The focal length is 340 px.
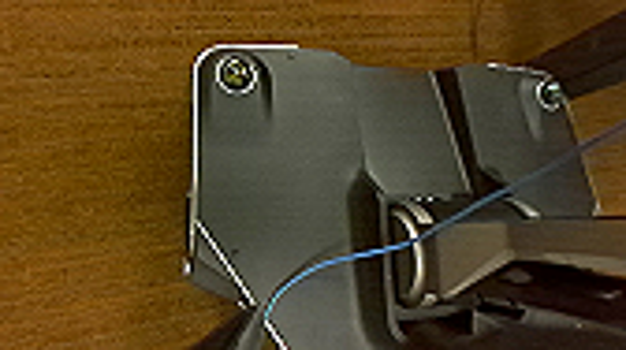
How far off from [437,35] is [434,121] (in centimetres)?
42.5

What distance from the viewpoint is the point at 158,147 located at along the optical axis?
69.5 cm

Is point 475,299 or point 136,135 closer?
point 475,299

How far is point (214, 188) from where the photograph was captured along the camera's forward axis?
1.352 feet

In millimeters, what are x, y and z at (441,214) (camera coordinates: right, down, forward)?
(143, 43, 376)

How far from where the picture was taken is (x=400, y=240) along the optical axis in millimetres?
378

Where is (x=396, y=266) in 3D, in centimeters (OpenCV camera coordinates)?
(9.4, 10.2, 37.8)

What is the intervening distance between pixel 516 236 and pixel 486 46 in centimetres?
78.5

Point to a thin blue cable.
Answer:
[374,251]

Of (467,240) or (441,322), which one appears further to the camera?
(441,322)

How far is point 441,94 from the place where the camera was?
58.7cm

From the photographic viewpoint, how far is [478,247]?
311mm

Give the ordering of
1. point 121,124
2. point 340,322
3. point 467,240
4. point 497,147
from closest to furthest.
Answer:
1. point 467,240
2. point 340,322
3. point 497,147
4. point 121,124

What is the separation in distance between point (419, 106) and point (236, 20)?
464 millimetres

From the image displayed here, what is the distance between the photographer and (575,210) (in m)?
0.581

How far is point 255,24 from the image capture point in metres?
0.774

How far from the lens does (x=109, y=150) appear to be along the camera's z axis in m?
0.675

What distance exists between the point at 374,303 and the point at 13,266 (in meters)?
0.605
